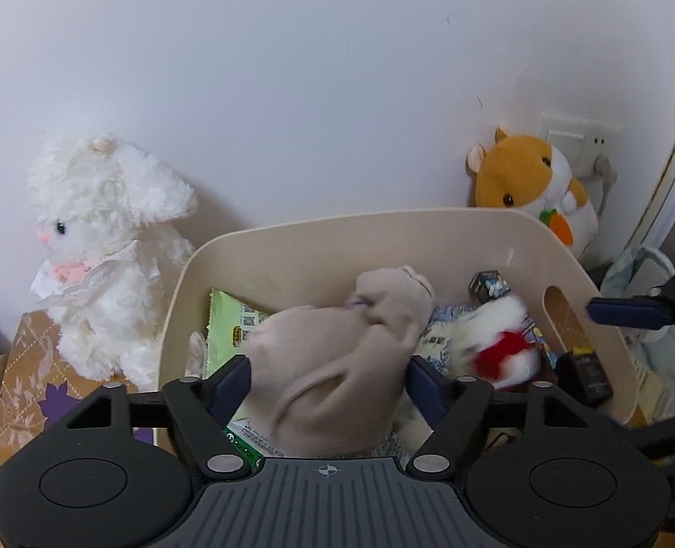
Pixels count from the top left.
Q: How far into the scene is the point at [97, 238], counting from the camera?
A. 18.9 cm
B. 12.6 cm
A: A
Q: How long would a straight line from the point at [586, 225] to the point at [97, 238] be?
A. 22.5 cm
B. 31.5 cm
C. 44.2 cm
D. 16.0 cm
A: C
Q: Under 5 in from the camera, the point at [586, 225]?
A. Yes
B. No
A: B
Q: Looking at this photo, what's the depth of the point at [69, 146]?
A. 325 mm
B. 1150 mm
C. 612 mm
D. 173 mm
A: D
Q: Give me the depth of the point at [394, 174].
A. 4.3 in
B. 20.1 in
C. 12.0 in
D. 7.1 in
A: C
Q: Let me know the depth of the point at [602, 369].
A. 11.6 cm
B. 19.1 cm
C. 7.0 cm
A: B
